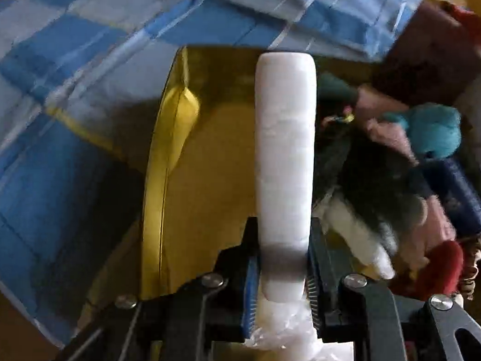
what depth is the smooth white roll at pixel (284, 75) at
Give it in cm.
About 7.9 cm
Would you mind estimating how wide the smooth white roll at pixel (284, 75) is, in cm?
About 1.8 cm
